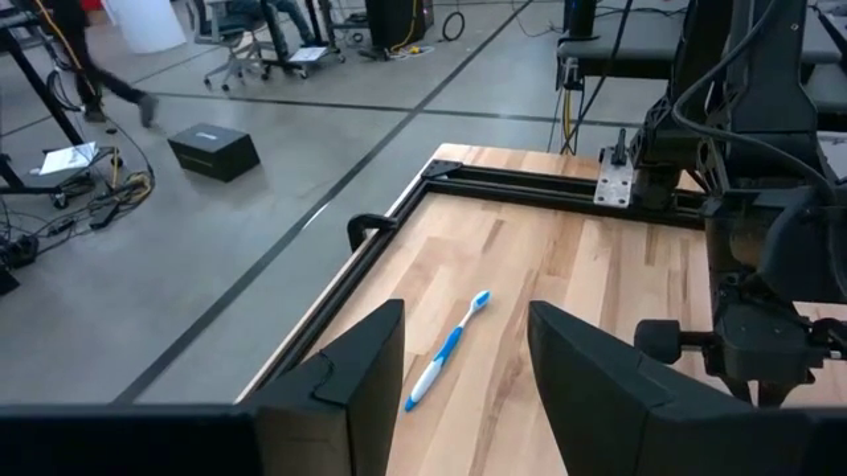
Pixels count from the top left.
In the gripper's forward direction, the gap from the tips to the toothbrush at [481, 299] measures 38.5 cm.
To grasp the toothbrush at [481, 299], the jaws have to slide right.
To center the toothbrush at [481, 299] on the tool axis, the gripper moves 5.6 cm to the right and 19.6 cm down.
